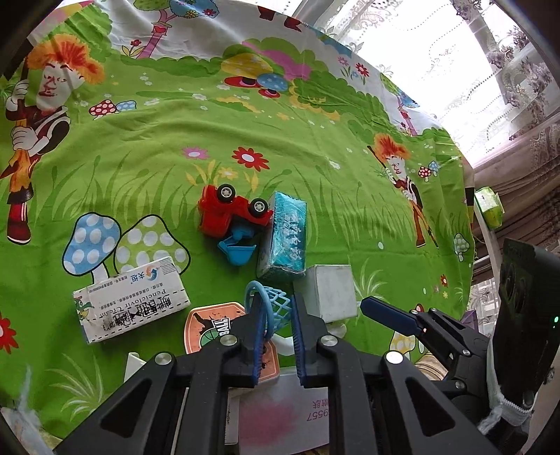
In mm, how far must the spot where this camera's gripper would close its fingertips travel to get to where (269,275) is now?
29

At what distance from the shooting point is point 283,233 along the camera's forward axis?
162mm

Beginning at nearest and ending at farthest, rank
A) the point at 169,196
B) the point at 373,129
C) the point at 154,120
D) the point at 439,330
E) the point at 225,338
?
the point at 225,338
the point at 439,330
the point at 169,196
the point at 154,120
the point at 373,129

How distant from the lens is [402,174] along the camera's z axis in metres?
0.384

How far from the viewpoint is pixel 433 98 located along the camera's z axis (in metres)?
0.424

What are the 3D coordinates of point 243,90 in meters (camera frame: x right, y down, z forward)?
(-0.049, -0.230, 0.267)

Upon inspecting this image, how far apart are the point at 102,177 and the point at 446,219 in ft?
1.819

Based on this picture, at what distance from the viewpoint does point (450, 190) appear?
0.374 meters

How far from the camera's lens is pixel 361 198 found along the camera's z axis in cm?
27.1

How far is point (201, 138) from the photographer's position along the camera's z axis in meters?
0.198

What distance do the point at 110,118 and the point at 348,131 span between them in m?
0.372

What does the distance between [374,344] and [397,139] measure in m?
0.440

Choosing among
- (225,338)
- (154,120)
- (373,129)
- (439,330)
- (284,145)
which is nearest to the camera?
(225,338)

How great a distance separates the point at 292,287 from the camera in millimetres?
168

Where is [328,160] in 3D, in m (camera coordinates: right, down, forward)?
(0.072, -0.111, 0.274)

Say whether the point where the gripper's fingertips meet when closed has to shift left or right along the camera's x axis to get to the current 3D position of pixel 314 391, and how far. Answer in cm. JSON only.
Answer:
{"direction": "right", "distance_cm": 2.6}

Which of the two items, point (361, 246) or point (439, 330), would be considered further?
point (361, 246)

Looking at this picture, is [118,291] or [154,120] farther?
[154,120]

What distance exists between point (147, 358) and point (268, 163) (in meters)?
0.213

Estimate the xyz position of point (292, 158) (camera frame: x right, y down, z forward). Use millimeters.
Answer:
(20, -101, 244)

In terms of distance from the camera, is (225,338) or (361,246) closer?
(225,338)

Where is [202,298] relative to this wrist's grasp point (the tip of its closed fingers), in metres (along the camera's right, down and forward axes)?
(-0.052, 0.005, 0.013)

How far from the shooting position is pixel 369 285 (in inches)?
8.67

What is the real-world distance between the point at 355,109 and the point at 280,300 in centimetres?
42.6

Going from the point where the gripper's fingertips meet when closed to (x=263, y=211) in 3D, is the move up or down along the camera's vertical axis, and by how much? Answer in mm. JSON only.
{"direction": "up", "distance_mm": 56}

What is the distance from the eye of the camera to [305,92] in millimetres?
321

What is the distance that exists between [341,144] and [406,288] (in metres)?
0.241
